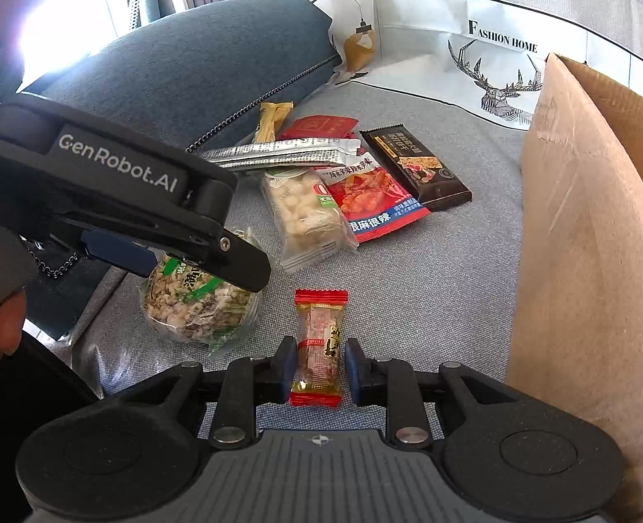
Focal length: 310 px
**What is the Euclidean distance between pixel (474, 379) and the small red-ended candy seen at (319, 347)? Round it. Say it as you would aloud.**
Eight centimetres.

**What is the Euclidean distance between the open cardboard box seen at (581, 227) and the white cloth seen at (469, 49)? Round it. Say it as you would aloud.**
Forty-seven centimetres.

**What is the Euclidean distance between the grey sofa seat seen at (428, 293) and pixel (374, 332)? Round it. Say it as you would aloud.**
Five centimetres.

**What is the Euclidean distance between pixel (439, 183) and pixel (320, 339)? Round it. Say it as you would aloud.**
Sixteen centimetres.

**What is the Euclidean distance between pixel (290, 124) and pixel (386, 146)? Round it. Say it as you would aloud.**
Thirteen centimetres.

**Checking: how far is the grey sofa seat seen at (428, 293) from my camera right now? Round it. Say it as you would aloud.**
Nineteen centimetres.

**What's the distance from my viewpoint to the open cardboard box seen at (581, 227)? Round it. Say it as you would aloud.**
Ten centimetres.

